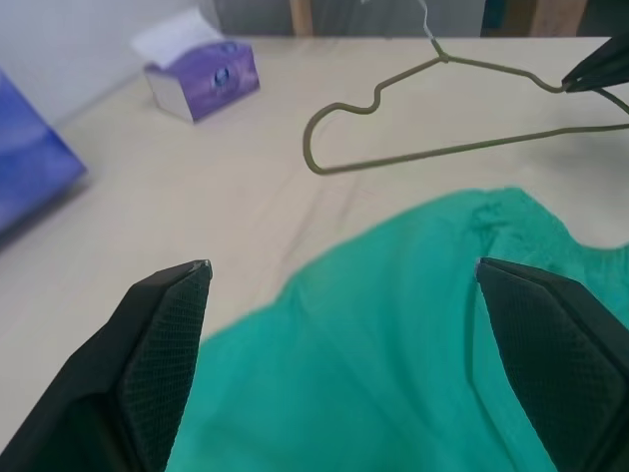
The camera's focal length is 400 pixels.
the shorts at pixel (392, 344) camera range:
0.230 metres
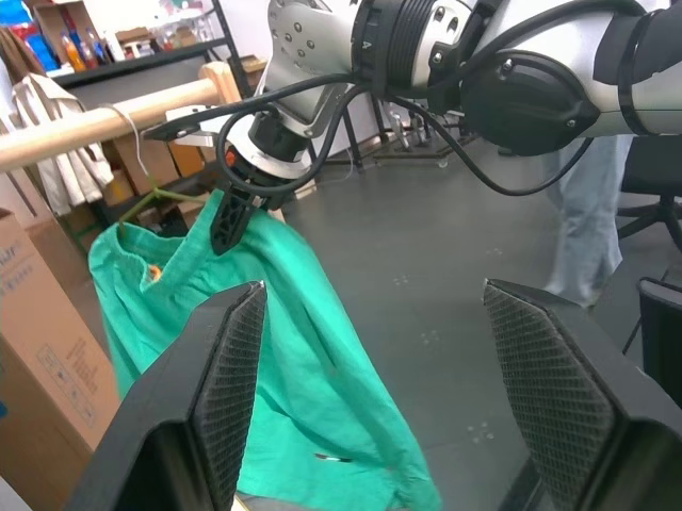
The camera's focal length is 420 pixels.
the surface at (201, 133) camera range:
0.314 metres
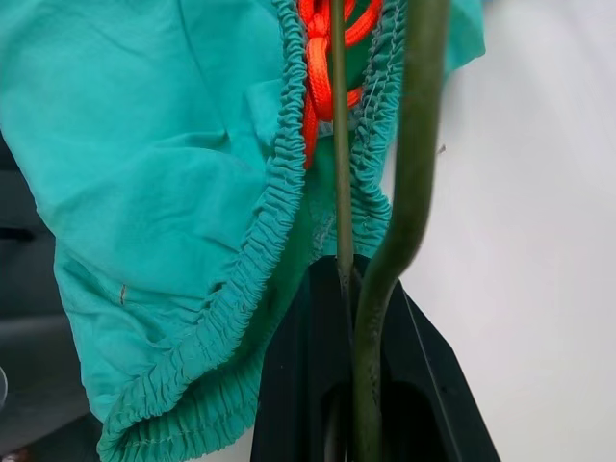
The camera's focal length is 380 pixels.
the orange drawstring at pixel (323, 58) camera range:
0.098 metres
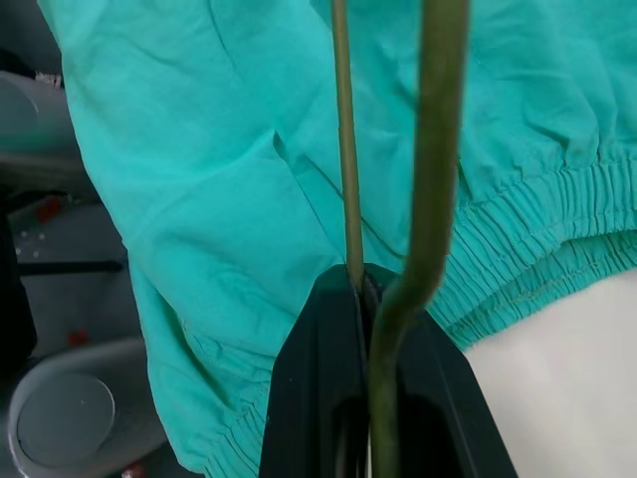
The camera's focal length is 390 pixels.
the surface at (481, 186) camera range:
0.122 metres
